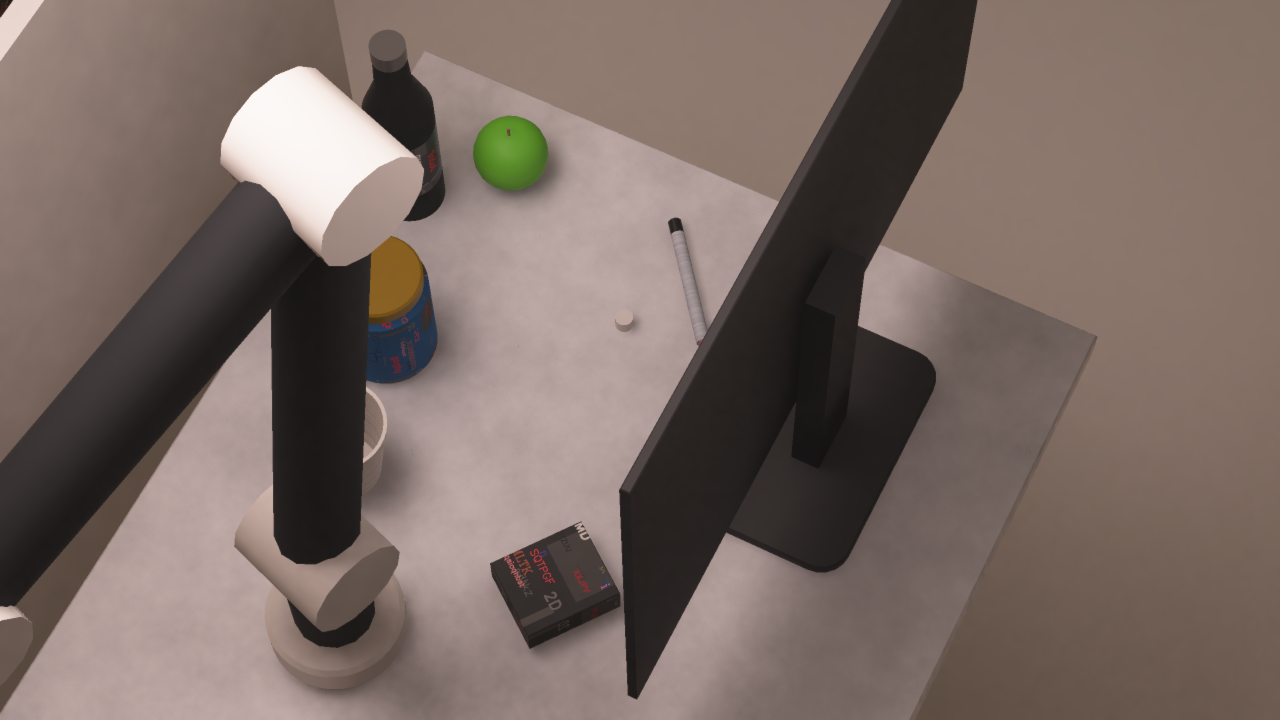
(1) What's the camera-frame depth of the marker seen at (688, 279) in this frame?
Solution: 2.4 meters.
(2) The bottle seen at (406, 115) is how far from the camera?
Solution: 2.3 meters.
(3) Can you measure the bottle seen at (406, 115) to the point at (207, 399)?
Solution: 0.3 meters.
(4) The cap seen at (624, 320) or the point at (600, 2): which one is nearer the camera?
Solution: The cap seen at (624, 320).
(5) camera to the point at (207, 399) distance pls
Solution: 2.4 meters.
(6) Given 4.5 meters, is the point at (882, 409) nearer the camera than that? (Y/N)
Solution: Y.
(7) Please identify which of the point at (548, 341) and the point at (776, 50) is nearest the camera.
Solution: The point at (548, 341).
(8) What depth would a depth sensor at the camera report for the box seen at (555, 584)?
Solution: 2.2 meters.
